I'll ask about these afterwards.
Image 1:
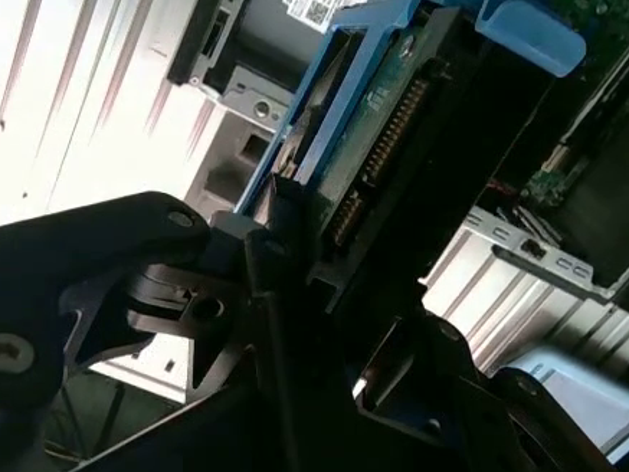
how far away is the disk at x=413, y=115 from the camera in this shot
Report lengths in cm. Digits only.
12
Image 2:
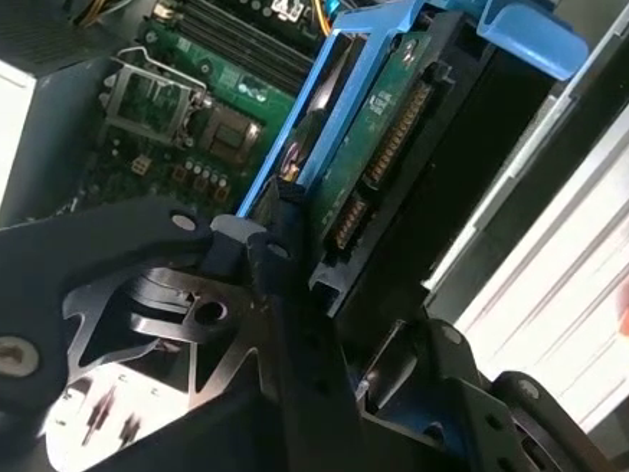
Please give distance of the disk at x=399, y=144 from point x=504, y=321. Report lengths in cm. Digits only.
45
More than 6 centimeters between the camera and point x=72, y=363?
yes
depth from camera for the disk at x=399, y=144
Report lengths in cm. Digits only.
12
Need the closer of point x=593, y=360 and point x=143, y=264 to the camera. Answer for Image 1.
point x=143, y=264
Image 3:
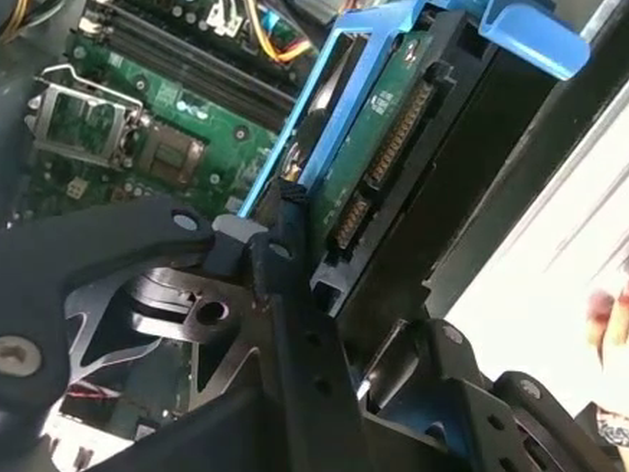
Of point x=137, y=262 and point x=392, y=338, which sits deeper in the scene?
point x=392, y=338
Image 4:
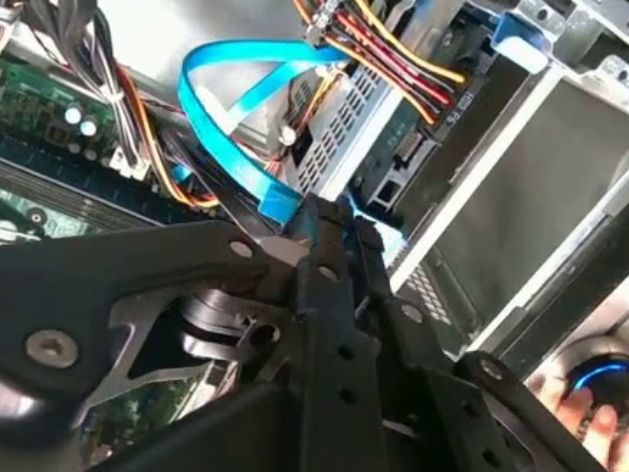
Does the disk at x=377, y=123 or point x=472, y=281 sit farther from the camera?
point x=472, y=281
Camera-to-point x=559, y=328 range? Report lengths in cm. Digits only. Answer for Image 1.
64
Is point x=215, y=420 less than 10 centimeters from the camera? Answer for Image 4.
yes
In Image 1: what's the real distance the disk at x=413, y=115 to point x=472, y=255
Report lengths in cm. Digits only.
50
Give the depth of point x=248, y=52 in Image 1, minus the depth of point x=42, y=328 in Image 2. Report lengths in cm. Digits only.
26
